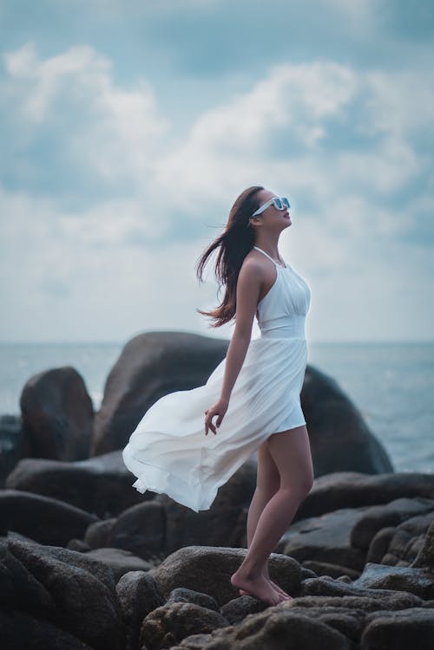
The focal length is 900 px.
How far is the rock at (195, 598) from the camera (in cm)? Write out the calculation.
Endpoints: (167, 598), (218, 606)
True size ≈ 27.9 cm
Apparent size = √((218 − 167)² + (606 − 598)²) = 52 px
Distance = focal length × true size / apparent size = 900 × 27.9 / 52 = 482.9 cm
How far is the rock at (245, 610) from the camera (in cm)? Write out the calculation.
Endpoints: (228, 622), (266, 604)
True size ≈ 23.1 cm
Apparent size = √((266 − 228)² + (622 − 604)²) = 42 px
Distance = focal length × true size / apparent size = 900 × 23.1 / 42 = 495.0 cm
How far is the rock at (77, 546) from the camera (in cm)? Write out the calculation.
Endpoints: (67, 544), (91, 549)
True size ≈ 24.5 cm
Apparent size = √((91 − 67)² + (549 − 544)²) = 25 px
Distance = focal length × true size / apparent size = 900 × 24.5 / 25 = 882.0 cm
